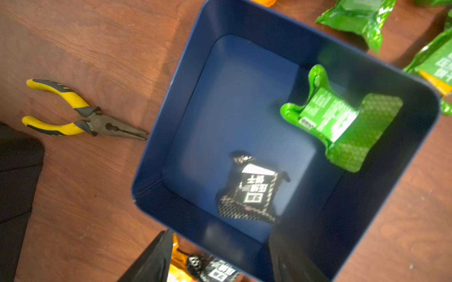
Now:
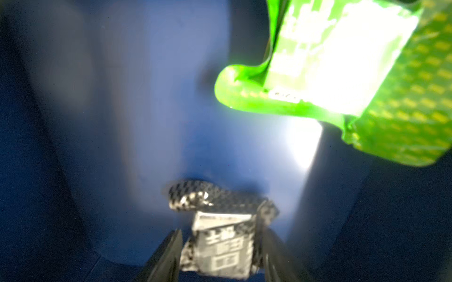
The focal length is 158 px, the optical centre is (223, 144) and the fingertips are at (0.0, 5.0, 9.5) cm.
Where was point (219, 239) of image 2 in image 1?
[254, 181]
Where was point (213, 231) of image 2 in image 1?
[252, 175]
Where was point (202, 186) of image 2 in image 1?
[251, 155]
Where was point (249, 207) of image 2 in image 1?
[274, 170]
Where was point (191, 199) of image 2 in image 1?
[244, 159]
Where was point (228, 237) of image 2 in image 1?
[259, 182]
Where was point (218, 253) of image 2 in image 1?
[251, 190]
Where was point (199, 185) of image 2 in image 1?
[250, 155]
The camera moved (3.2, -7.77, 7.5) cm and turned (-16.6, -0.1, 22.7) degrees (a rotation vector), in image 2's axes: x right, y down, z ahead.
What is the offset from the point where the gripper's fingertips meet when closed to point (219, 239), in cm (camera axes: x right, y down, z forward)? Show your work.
Same point in image 1: (254, 181)
Lens distortion: small
Corrected for the turn = (254, 181) rotated by (16.6, 0.1, -22.7) degrees = (257, 121)
Disparity in y = 121 - 239 = -118 px
Pixels from centre = 121 - 144 = -23 px
Depth = (focal length * move down - pixels from centre * move ahead) / disparity = (158 * (-7.77) - (-23) * 7.5) / (-118) = (-1227.66 - (-172.5)) / (-118) = -1055.16 / (-118) = 8.9 cm
Right of the camera: about -0.2 cm
Down from the camera: about 5.1 cm
From the fingertips = (right, down, depth) - fingertips = (-0.2, 5.1, 8.9) - (0.0, 5.0, 9.5) = (-0.2, 0.1, -0.6) cm
Would closing now pinch that exact spot? yes
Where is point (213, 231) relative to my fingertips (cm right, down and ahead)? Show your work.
Same point in image 1: (252, 175)
Lens distortion: small
Corrected for the turn = (252, 175) rotated by (16.6, 0.1, -22.7) degrees = (253, 116)
Disparity in y = 116 - 231 = -115 px
Pixels from centre = 116 - 144 = -28 px
Depth = (focal length * move down - pixels from centre * move ahead) / disparity = (158 * (-7.77) - (-28) * 7.5) / (-115) = (-1227.66 - (-210)) / (-115) = -1017.66 / (-115) = 8.8 cm
Right of the camera: about -0.6 cm
Down from the camera: about 4.6 cm
From the fingertips = (right, down, depth) - fingertips = (-0.6, 4.6, 8.8) - (0.0, 5.0, 9.5) = (-0.6, -0.4, -0.7) cm
Would closing now pinch that exact spot? yes
